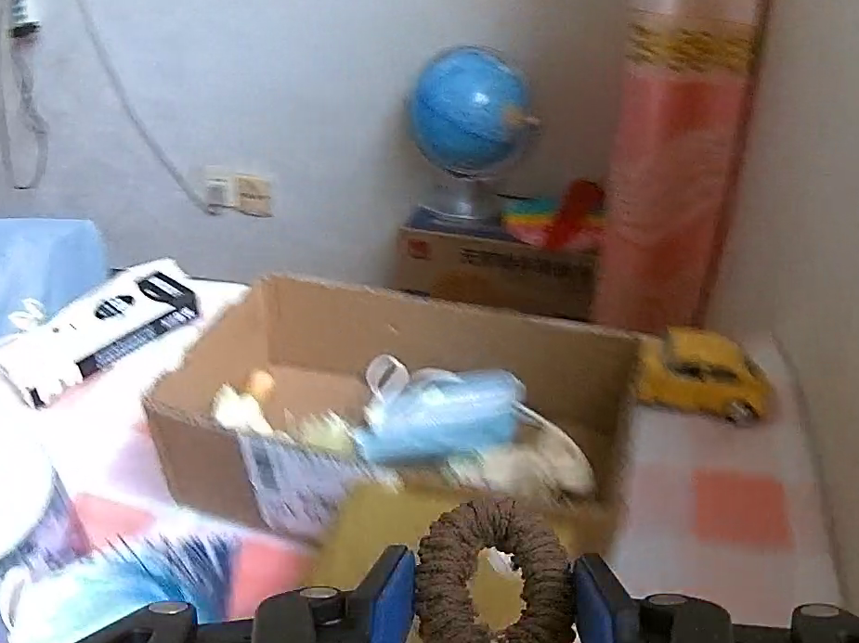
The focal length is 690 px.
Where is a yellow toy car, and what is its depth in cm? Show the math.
Pixel: (692, 370)
Edges: (698, 411), (715, 333)
Apparent size = sqrt((715 - 698)**2 + (411 - 333)**2) = 80 px
True size ~ 5.2 cm
Distance from the camera = focal length * true size / apparent size = 690 * 5.2 / 80 = 44.9 cm
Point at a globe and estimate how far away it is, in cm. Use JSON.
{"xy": [470, 102], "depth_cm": 97.8}
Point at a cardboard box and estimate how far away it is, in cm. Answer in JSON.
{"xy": [315, 333], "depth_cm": 41.2}
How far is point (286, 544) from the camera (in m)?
0.33
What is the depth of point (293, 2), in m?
1.08
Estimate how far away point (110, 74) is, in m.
1.20
